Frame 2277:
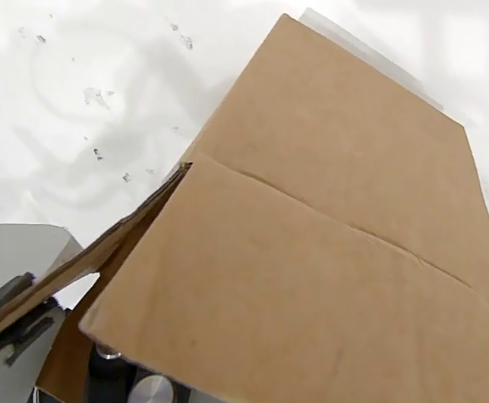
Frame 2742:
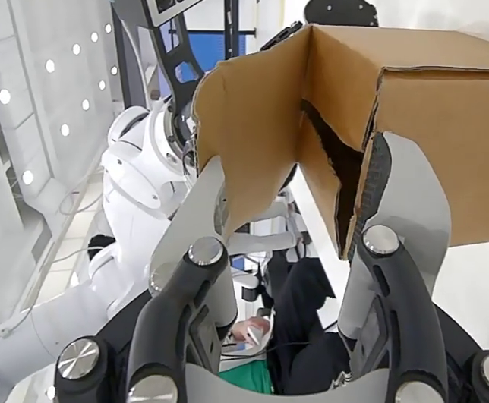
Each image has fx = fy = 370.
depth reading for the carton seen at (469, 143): 4.8 inches.
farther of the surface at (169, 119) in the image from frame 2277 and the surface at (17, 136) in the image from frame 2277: The surface at (17, 136) in the image from frame 2277.
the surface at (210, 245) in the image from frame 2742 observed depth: 3.8 inches.
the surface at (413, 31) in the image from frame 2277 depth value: 5.0 inches.
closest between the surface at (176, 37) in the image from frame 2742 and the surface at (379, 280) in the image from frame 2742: The surface at (379, 280) in the image from frame 2742.
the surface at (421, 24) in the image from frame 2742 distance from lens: 8.1 inches.
